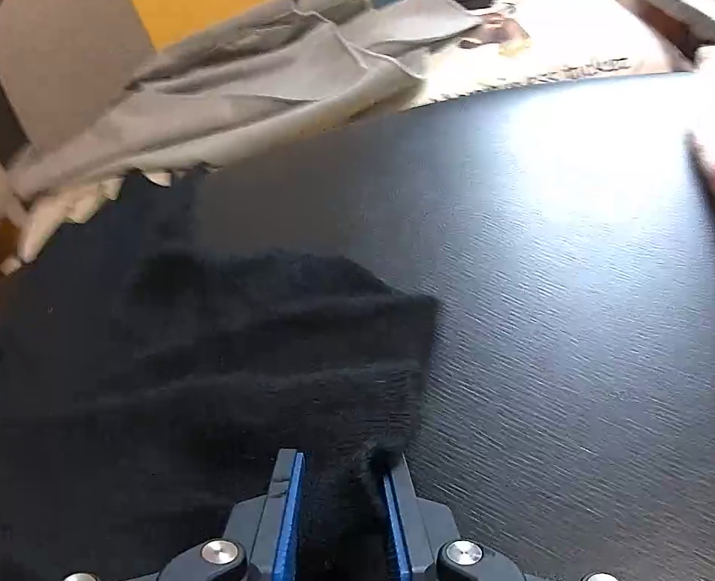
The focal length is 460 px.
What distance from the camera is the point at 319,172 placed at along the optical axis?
28.7cm

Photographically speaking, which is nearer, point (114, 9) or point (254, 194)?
point (254, 194)

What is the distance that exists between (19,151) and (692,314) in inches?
48.08

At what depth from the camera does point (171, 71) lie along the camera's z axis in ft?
2.141

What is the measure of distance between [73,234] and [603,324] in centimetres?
41.3

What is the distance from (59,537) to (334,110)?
19.72 inches

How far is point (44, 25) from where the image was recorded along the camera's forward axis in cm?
64.9

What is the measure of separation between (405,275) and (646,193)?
0.133 m

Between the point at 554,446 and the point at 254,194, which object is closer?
the point at 554,446

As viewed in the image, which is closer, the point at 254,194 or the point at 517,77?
the point at 254,194

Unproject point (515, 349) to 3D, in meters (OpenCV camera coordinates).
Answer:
(0.060, 0.021, 0.168)

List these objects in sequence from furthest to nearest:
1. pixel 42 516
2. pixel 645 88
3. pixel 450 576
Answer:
pixel 645 88 → pixel 42 516 → pixel 450 576

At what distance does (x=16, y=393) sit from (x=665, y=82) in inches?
19.45

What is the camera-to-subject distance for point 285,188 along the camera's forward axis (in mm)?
288

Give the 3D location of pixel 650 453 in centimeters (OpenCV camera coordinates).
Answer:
(10.0, 5.2, 12.6)

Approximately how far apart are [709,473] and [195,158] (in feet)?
2.018

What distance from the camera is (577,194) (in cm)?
21.0

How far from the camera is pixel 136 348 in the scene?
22.2 cm

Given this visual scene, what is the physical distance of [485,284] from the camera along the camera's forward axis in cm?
19.2

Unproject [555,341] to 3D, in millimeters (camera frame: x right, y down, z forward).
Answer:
(76, 18, 165)

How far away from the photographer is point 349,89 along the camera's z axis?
51.1 cm

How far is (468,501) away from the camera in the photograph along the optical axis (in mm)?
137

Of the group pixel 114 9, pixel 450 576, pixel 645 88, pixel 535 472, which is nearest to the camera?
pixel 450 576
